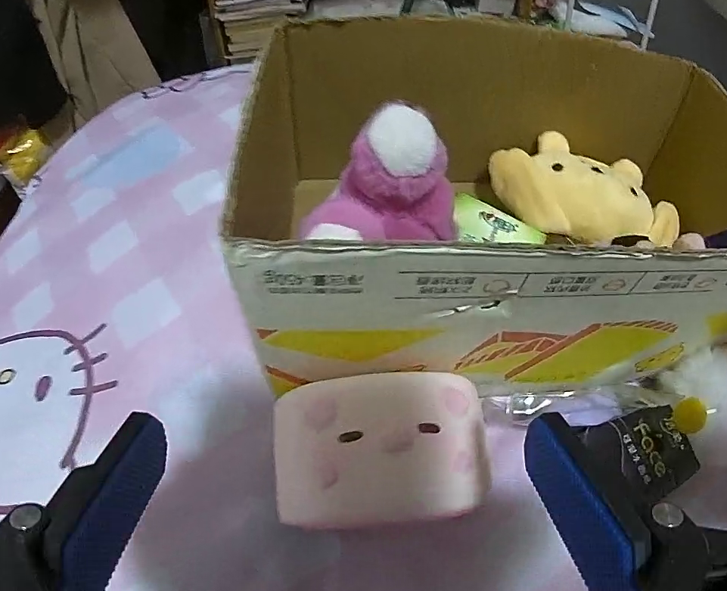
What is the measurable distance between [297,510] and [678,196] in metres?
0.272

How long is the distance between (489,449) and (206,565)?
0.131m

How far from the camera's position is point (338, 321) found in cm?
14.0

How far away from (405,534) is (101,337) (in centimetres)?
18.5

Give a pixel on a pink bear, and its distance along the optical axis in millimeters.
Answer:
[391, 181], 131 millimeters

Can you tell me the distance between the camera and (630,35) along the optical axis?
721mm

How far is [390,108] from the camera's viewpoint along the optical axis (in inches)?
5.10

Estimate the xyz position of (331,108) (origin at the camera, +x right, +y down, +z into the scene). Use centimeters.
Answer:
(-1.6, -9.9, 23.3)

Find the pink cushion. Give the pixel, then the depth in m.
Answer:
(381, 451), 0.145 m

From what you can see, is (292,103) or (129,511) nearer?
(129,511)

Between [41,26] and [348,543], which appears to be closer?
[348,543]

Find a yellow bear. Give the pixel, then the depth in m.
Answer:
[580, 188], 0.221 m

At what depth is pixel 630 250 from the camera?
11.3 cm

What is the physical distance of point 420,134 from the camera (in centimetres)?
12.7

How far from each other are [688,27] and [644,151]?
4.192 ft

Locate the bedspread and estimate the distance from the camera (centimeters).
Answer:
[13,264], 27.9 centimeters

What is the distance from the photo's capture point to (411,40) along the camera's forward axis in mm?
201

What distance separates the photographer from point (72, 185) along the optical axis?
328 millimetres

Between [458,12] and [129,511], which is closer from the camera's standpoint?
[129,511]

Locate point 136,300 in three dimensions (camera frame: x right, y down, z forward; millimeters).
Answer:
(-127, 3, 240)

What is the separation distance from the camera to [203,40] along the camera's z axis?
35.53 inches

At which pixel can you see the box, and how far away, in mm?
[504, 317], 142 mm
